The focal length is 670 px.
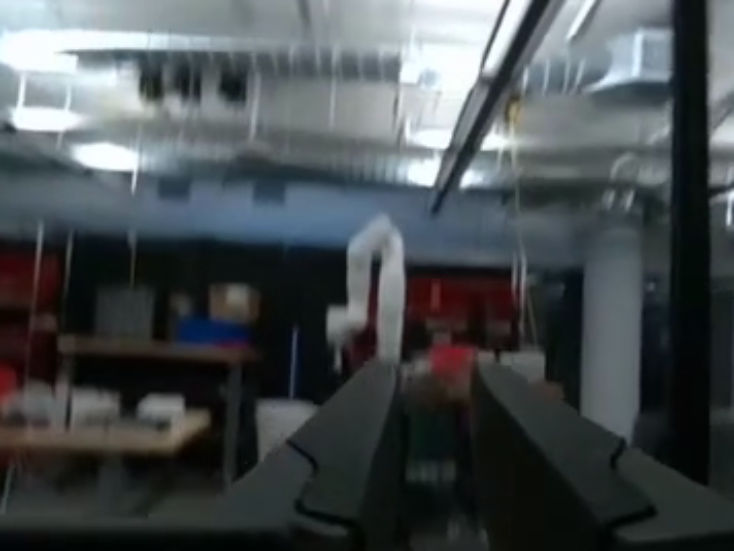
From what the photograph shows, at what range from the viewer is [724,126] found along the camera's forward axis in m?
4.628

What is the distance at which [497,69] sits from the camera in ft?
10.971

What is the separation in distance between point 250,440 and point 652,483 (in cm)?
499.1

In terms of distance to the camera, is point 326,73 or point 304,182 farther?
point 304,182

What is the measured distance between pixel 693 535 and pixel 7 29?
4769mm

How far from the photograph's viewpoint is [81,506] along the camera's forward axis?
13.406 ft

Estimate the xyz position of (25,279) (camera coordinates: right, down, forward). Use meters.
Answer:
(-2.576, 0.031, 5.091)

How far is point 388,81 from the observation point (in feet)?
14.006

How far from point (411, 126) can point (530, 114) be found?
85.6cm

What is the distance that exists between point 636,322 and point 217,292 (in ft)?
11.390

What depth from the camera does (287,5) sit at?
3.701 metres

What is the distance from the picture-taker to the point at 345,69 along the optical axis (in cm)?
419.8

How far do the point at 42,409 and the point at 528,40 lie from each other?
97.81 inches

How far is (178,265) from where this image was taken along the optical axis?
5251 mm

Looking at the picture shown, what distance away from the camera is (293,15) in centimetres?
378.3

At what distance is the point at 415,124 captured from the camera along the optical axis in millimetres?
4870

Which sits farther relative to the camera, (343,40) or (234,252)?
(234,252)

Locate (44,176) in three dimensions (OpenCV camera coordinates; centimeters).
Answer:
(-257.2, -79.0, 537.9)

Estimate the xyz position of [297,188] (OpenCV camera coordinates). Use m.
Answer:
(-0.563, -0.710, 5.512)

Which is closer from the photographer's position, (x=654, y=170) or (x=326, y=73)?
(x=326, y=73)

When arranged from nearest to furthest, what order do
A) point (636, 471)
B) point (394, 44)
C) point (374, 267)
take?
point (636, 471) → point (374, 267) → point (394, 44)

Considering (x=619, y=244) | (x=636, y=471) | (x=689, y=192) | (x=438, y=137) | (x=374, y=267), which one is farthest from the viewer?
(x=619, y=244)

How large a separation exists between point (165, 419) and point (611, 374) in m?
4.178
